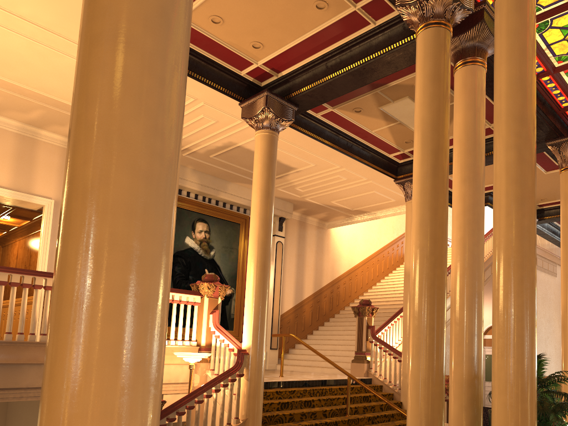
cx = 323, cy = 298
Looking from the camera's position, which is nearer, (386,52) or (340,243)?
(386,52)

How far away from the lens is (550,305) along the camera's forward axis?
68.7 ft

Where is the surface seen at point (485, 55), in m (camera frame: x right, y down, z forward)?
(1.81, -2.76, 5.46)

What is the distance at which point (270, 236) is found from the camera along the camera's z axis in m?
7.25

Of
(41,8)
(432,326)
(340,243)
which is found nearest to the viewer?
(432,326)

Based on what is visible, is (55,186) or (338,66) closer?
(338,66)

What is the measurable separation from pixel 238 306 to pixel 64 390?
455 inches

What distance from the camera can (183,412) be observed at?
6.16 metres

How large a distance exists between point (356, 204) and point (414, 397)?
10.1m

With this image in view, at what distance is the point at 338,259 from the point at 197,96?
8.88 metres

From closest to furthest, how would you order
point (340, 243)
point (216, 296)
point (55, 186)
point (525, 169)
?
point (525, 169) < point (216, 296) < point (55, 186) < point (340, 243)

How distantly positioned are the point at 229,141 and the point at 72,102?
29.1ft

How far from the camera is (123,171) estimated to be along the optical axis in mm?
1453

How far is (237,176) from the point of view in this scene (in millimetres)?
11914

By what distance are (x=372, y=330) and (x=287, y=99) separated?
5.46 meters

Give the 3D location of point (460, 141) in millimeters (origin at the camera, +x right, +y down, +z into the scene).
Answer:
(1517, -1753, 5360)

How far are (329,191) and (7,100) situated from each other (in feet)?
23.7

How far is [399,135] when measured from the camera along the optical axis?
30.1 feet

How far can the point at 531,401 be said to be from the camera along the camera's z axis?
3.87 meters

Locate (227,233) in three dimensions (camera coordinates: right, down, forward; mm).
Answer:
(-2517, -1712, 12679)

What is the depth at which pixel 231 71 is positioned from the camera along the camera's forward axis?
7184 millimetres

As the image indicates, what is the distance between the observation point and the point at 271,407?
7.81 m

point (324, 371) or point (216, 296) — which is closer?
point (216, 296)
